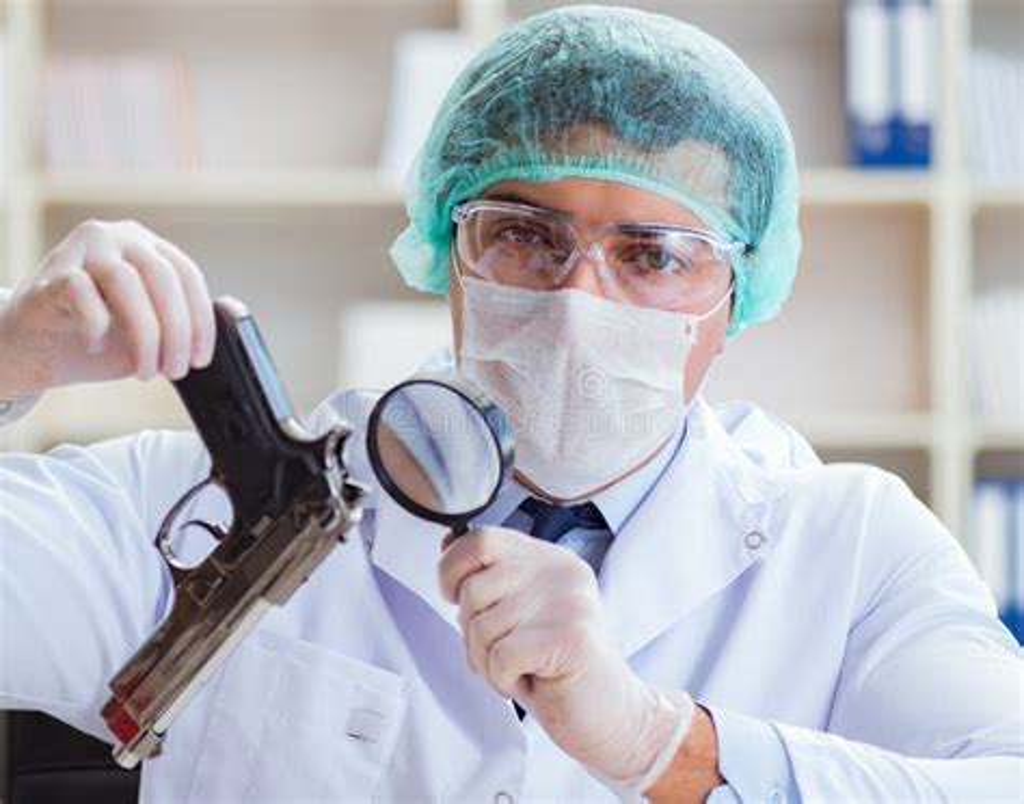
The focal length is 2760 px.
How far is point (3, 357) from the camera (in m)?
1.35
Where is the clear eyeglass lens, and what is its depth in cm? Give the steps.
Pixel: (621, 251)
Edge pixels: (459, 238), (729, 277)
Size in the image = √((729 - 459)² + (277 - 238)²) = 273 px
Actual size ≈ 15.1 cm
Distance = focal length × actual size / size in the image = 2760 × 15.1 / 273 = 152.7 cm
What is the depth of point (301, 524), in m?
1.24
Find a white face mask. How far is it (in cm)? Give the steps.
Pixel: (577, 379)
Edge pixels: (463, 318), (675, 431)
Size in the image = √((675 - 463)² + (431 - 318)²) = 240 px
Actual size ≈ 13.2 cm
Distance = focal length × actual size / size in the image = 2760 × 13.2 / 240 = 151.8 cm
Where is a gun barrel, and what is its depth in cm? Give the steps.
Pixel: (219, 617)
Edge pixels: (113, 731), (333, 496)
Size in the image = √((333 - 113)² + (731 - 496)²) = 322 px
Actual size ≈ 14.7 cm
Distance = focal length × actual size / size in the image = 2760 × 14.7 / 322 = 126.0 cm
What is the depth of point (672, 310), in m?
1.54
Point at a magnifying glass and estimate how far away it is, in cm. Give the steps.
Pixel: (439, 448)
Edge pixels: (400, 383), (478, 513)
Size in the image = √((478 - 400)² + (513 - 383)²) = 152 px
Actual size ≈ 7.1 cm
Distance = focal length × actual size / size in the image = 2760 × 7.1 / 152 = 128.9 cm
